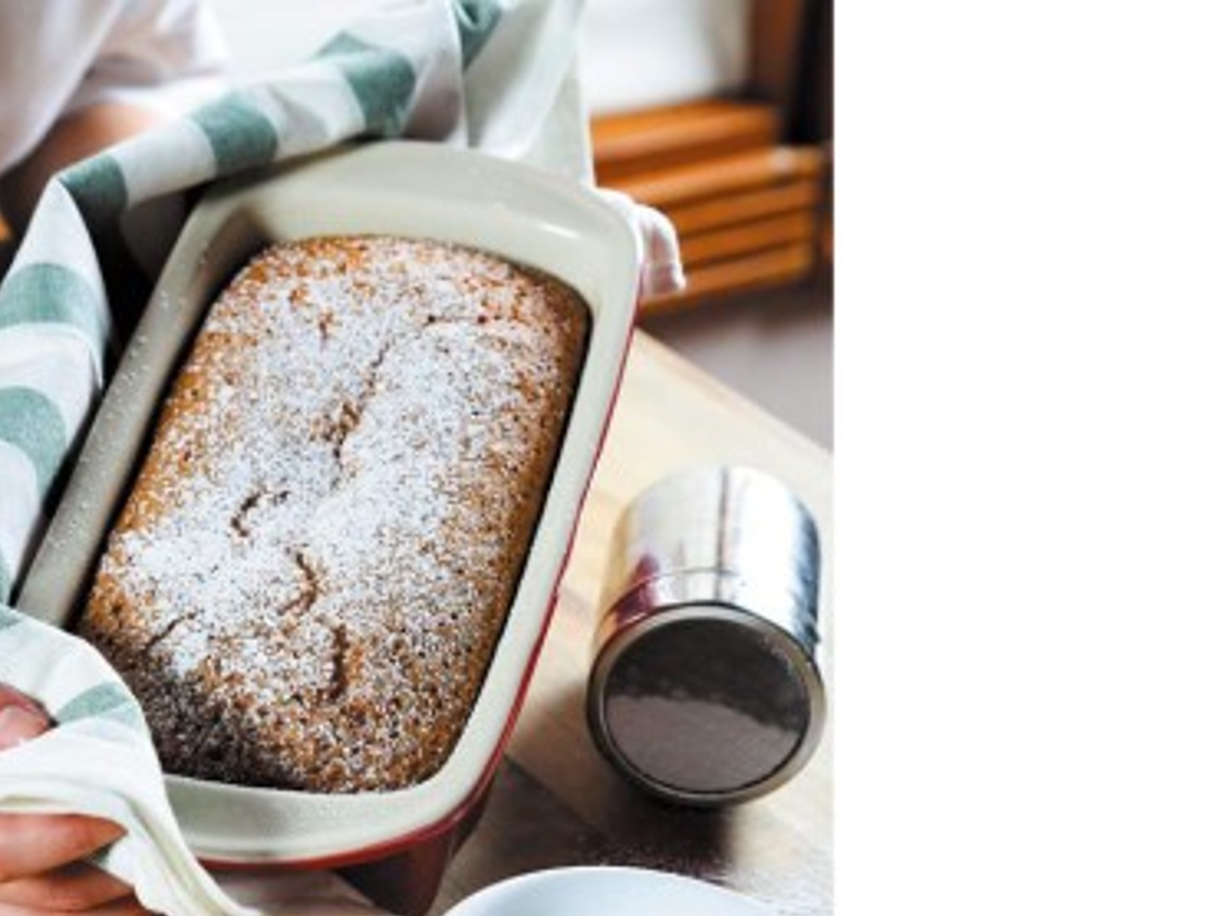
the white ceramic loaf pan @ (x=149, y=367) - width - 5.7 in.
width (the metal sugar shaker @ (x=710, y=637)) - 2.3 in.
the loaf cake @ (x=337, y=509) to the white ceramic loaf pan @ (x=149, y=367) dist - 3.5 in.
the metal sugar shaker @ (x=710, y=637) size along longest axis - 3.6 in.
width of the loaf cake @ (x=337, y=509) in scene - 4.2 in.
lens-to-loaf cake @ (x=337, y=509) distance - 36.1 in.
